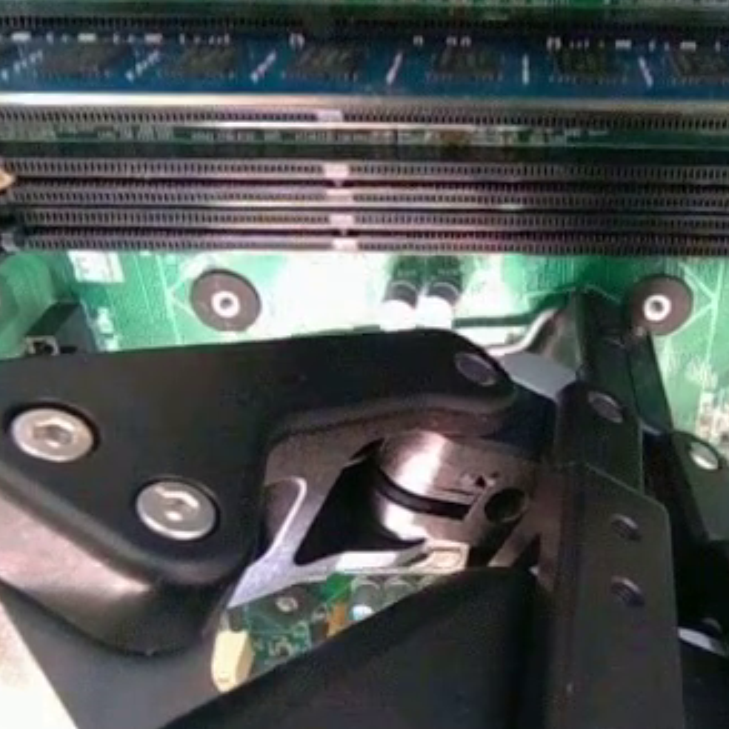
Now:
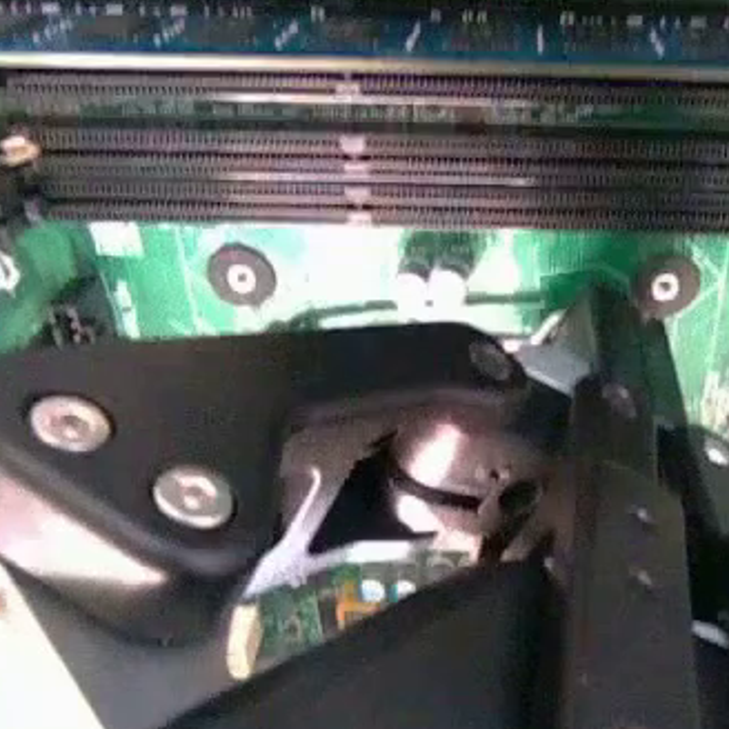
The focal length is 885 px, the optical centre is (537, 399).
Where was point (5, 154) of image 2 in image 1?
out of view
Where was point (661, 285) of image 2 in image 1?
[652, 305]
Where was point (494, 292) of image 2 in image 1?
[482, 314]
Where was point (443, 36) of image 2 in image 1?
[425, 65]
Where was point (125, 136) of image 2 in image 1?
[102, 164]
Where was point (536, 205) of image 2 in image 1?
[525, 229]
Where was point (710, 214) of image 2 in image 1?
[701, 236]
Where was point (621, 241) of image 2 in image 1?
[611, 263]
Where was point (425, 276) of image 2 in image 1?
[412, 302]
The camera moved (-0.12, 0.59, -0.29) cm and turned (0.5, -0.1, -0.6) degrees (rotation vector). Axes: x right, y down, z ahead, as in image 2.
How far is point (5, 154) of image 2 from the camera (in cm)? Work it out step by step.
Match in image 1: out of view, so can't triangulate
Depth by eye ≈ 13.5 cm
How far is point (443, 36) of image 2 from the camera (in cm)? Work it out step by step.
Match in image 1: (425, 65)
Lens distortion: small
With the camera's turn undone = (425, 65) rotated by (-0.5, 0.1, 0.6) degrees = (430, 73)
Parallax in y = 73 - 36 = 37 px
Pixels from centre = 73 - 399 = -326 px
Depth = (focal length × move down - pixels from centre × move ahead) / parallax = (885 × 0.59 - (-326) × (-0.29)) / 37 = (522.15 - 94.54) / 37 = 427.61 / 37 = 11.6 cm
